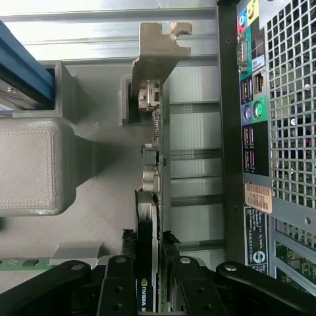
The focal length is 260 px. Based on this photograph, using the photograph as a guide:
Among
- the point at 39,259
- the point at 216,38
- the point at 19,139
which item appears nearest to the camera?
the point at 19,139

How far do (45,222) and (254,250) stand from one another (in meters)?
0.173

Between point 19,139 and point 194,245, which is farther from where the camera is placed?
point 194,245

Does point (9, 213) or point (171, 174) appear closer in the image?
point (9, 213)

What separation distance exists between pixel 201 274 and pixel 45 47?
0.209 m

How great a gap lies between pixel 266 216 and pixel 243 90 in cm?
10.3

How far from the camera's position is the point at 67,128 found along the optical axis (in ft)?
0.258

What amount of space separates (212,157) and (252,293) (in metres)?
0.145

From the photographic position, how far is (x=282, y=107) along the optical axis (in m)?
0.160

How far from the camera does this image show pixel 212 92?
0.227 m

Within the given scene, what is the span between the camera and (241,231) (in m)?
0.215

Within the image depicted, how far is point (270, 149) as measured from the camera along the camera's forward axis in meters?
0.173

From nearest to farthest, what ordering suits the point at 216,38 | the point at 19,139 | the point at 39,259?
the point at 19,139 < the point at 39,259 < the point at 216,38

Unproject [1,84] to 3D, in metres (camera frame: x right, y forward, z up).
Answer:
(-0.071, 0.112, 0.034)

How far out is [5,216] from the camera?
7.2 cm

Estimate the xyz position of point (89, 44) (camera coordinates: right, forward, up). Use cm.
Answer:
(-5.8, 21.5, 9.6)

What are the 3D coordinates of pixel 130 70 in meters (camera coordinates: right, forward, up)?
(-0.023, 0.216, 0.073)

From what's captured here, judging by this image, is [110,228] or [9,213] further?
[110,228]

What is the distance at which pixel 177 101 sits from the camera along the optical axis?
0.224 meters

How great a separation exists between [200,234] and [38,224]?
0.451 ft

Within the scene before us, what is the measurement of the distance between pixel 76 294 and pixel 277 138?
0.463ft

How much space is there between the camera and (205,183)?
22.7 cm

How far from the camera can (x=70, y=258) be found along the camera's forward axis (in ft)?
0.614
